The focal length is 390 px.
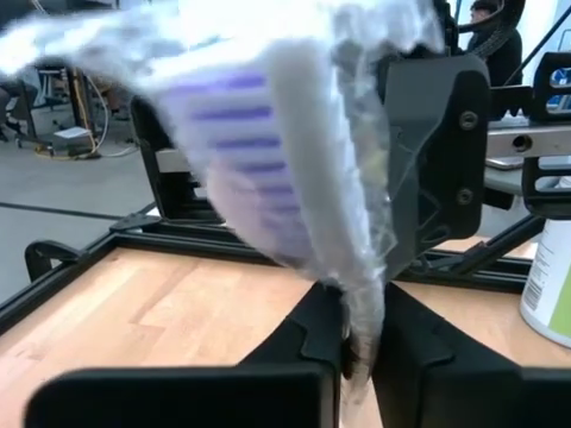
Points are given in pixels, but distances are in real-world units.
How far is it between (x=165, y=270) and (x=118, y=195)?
282.9 cm

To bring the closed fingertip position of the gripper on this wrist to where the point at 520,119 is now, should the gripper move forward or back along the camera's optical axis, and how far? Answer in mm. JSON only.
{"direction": "forward", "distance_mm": 20}

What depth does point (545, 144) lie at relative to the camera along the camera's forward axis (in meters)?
0.123

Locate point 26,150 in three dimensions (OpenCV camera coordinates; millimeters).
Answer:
(-2652, -655, 4152)

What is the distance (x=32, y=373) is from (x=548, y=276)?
529 millimetres

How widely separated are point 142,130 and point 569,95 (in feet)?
0.503

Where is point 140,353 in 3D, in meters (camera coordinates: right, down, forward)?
(-0.143, 0.140, 0.393)

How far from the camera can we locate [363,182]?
68 millimetres

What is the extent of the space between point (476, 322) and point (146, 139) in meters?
0.429

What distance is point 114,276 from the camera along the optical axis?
1.706 ft

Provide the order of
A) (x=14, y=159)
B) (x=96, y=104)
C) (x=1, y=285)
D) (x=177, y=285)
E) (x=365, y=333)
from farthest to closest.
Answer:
(x=96, y=104)
(x=14, y=159)
(x=1, y=285)
(x=177, y=285)
(x=365, y=333)

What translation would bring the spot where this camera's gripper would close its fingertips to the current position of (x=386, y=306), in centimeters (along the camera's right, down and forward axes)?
(0.3, 0.0, -2.8)

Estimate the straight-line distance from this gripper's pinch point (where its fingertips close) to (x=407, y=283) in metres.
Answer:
0.439

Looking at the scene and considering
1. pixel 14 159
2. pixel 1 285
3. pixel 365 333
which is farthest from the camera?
pixel 14 159

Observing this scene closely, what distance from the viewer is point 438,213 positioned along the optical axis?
0.126 m

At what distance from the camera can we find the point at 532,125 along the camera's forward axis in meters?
0.125

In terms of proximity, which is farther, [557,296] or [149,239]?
[149,239]

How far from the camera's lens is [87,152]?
4.054m

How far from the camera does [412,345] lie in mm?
64

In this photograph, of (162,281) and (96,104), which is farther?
(96,104)

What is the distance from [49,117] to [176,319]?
15.208 ft

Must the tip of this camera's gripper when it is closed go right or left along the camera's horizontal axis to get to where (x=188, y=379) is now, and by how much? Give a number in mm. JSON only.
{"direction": "left", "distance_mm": 27}

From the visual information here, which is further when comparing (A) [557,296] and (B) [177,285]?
(B) [177,285]

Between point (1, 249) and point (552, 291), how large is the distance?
2.718 meters

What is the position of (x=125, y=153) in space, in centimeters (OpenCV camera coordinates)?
(-165.8, -62.7, 415.1)

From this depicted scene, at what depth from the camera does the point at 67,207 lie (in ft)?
9.423

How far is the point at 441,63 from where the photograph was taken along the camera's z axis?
108mm
